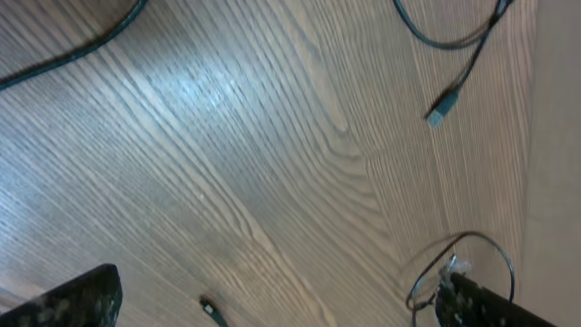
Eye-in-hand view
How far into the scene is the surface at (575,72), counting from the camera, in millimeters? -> It's 366 mm away.
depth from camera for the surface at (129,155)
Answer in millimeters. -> 229 mm or so.
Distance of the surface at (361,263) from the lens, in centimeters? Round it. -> That's 42 cm.
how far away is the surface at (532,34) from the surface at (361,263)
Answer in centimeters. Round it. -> Around 33 cm, point to point.
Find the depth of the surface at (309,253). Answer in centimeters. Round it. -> The surface at (309,253) sits about 36 cm away.
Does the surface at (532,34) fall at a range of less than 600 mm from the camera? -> Yes.
